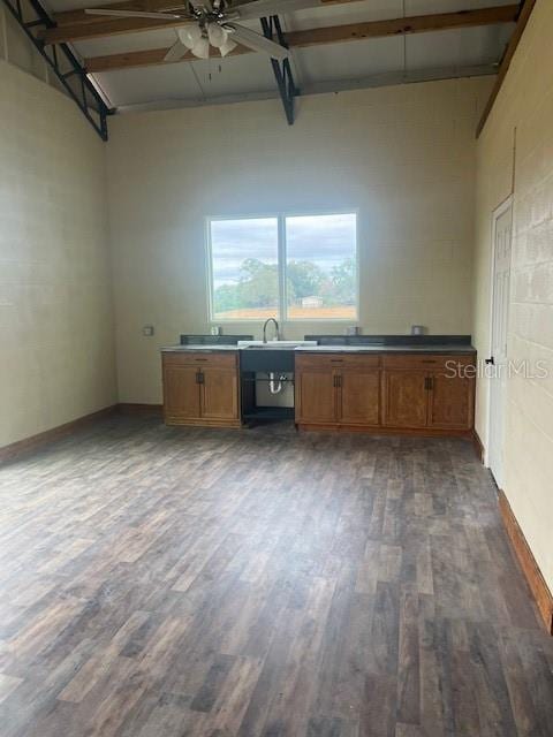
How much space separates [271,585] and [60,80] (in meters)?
5.42

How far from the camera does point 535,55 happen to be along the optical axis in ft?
8.93

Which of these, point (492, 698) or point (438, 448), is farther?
point (438, 448)

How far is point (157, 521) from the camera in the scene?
336 centimetres

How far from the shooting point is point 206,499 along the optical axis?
3725 mm

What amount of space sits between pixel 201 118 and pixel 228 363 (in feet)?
9.30

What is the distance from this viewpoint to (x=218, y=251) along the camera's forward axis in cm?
624

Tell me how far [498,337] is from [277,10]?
2.71 meters

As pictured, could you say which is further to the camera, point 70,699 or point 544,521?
point 544,521

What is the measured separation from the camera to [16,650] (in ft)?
6.97

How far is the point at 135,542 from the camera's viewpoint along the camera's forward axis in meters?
3.06

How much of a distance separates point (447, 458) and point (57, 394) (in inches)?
153

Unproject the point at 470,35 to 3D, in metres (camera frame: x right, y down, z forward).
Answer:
(1.83, -3.15, 4.99)

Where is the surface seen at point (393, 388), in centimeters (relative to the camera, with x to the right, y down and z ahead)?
(116, 20, 522)

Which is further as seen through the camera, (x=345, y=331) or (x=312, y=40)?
(x=345, y=331)

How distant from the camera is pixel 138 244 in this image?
20.9 feet

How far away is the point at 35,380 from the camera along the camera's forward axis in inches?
202

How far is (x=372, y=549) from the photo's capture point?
293 centimetres

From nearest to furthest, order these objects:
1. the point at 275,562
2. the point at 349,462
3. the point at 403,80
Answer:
the point at 275,562
the point at 349,462
the point at 403,80

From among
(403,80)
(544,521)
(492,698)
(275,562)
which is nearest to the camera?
(492,698)

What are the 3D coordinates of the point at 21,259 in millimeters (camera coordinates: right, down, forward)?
(-2385, -1017, 4938)

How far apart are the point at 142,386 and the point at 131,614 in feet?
14.4

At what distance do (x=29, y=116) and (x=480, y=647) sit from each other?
553cm
